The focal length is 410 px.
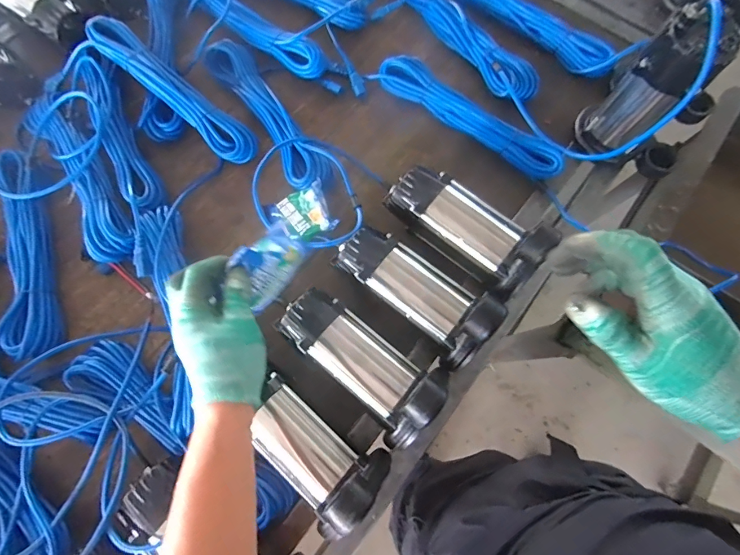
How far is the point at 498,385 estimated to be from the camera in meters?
1.351

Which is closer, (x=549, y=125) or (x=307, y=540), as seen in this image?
(x=307, y=540)

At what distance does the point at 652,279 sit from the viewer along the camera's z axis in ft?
0.873

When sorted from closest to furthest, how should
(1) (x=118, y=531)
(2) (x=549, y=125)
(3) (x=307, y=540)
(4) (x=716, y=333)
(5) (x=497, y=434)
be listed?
(4) (x=716, y=333) → (1) (x=118, y=531) → (3) (x=307, y=540) → (2) (x=549, y=125) → (5) (x=497, y=434)

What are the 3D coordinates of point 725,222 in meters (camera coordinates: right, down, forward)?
(0.807, -0.126, 0.949)

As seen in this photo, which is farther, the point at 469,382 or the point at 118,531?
the point at 469,382

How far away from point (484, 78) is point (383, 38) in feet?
0.700

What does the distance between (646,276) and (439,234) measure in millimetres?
369

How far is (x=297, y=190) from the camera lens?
667 mm

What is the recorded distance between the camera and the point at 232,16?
72.3 centimetres

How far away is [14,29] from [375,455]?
1029 millimetres

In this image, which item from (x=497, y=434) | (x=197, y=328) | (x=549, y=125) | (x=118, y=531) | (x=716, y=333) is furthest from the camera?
(x=497, y=434)

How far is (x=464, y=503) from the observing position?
1.601ft

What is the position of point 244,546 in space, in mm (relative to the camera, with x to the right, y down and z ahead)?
(-102, 217, 337)

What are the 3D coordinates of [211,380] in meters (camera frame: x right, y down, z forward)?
(-0.132, 0.085, 0.339)

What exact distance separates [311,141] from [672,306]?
1.829 ft

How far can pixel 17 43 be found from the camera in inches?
30.41

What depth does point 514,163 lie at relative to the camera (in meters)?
0.696

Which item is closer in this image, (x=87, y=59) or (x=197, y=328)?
(x=197, y=328)

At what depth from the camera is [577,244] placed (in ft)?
0.957

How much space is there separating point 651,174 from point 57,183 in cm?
100.0

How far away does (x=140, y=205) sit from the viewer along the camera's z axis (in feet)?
2.052

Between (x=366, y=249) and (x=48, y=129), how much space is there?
0.587m
